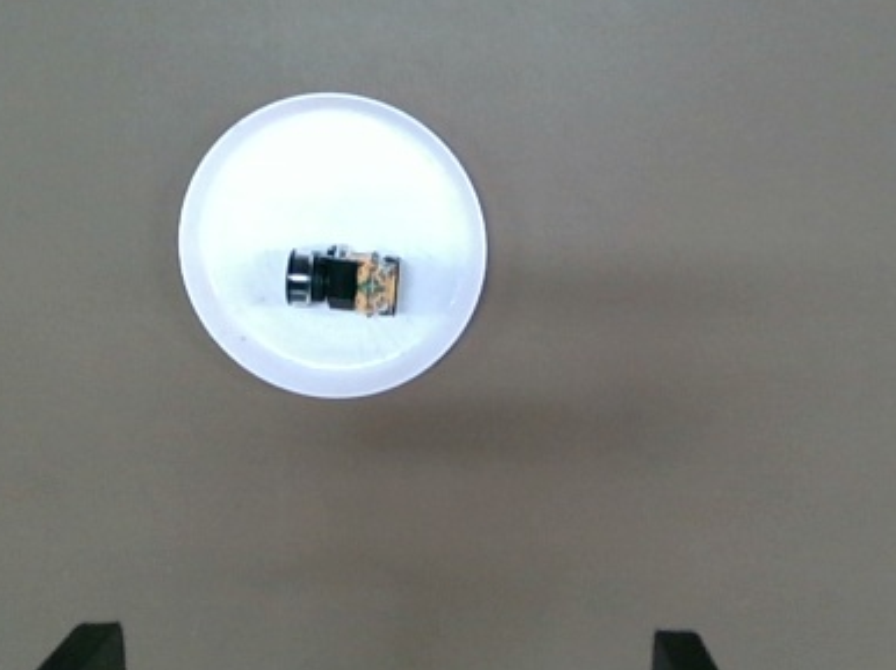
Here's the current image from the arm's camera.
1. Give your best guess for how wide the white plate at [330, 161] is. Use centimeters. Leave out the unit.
18.5
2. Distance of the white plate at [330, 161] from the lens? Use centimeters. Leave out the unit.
54.5
